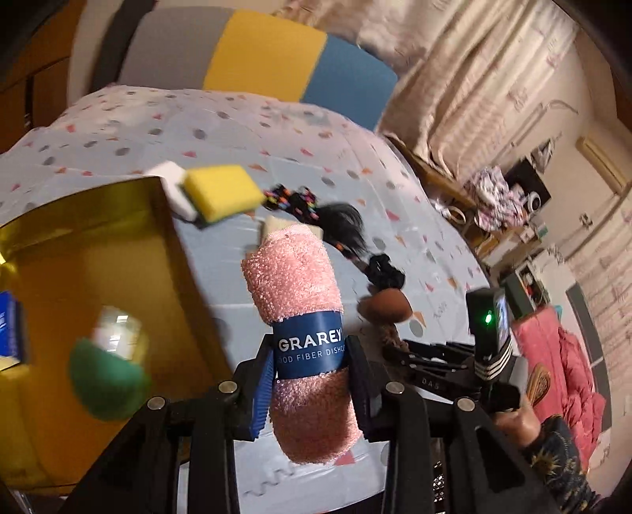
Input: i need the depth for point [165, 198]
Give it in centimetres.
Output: about 21.3 centimetres
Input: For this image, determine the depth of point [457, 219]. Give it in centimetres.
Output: about 108.6 centimetres
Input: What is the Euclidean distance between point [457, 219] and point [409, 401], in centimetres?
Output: about 130.6 centimetres
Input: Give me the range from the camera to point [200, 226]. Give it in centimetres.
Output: about 27.6 centimetres
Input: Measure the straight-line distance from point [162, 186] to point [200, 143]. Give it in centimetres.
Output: about 24.0 centimetres
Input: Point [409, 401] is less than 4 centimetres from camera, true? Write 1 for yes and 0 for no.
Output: 0
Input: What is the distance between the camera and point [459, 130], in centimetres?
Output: about 98.6 centimetres
